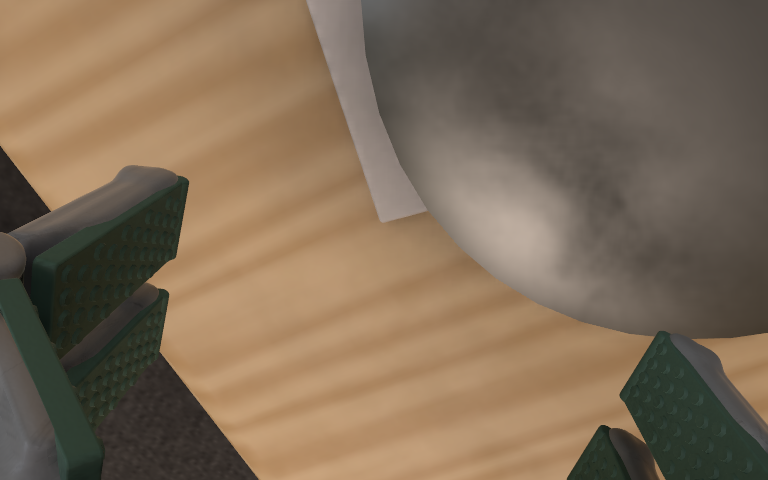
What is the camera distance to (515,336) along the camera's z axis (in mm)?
222

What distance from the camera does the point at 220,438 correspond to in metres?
1.307

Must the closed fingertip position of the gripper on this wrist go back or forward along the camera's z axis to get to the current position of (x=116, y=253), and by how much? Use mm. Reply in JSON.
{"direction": "back", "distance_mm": 38}

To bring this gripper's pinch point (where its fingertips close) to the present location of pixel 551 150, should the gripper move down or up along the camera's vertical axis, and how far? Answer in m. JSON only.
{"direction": "up", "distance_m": 0.049}

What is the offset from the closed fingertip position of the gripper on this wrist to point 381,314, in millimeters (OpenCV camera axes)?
(-4, 5, 89)

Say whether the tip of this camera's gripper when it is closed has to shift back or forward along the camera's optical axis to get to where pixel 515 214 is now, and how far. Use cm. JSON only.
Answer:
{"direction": "forward", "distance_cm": 2.0}

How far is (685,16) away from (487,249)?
0.251 ft

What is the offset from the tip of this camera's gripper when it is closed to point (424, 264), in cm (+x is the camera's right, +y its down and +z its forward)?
(1.3, -1.6, 7.8)

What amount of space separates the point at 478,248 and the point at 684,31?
7.5 centimetres

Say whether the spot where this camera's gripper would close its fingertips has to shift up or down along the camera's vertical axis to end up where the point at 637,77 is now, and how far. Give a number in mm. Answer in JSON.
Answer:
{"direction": "up", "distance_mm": 65}

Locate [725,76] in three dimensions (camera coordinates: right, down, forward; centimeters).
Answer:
(8.3, -4.0, 13.1)

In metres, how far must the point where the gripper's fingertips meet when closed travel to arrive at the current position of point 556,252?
0.057

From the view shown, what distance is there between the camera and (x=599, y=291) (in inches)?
6.38

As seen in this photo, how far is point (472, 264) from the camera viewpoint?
8.29 inches

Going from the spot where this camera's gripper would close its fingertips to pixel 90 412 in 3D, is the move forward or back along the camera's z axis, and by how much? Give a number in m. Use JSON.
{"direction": "back", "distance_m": 0.025}

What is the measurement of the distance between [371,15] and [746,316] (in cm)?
14.0

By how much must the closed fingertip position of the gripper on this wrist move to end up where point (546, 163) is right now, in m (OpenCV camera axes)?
(0.041, -0.046, 0.012)

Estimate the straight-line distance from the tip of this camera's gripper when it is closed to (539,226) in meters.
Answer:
0.054

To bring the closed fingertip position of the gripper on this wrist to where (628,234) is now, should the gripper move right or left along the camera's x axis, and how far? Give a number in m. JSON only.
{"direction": "right", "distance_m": 0.065}

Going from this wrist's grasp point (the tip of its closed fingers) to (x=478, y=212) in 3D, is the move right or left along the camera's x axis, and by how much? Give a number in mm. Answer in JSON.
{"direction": "right", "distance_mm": 24}
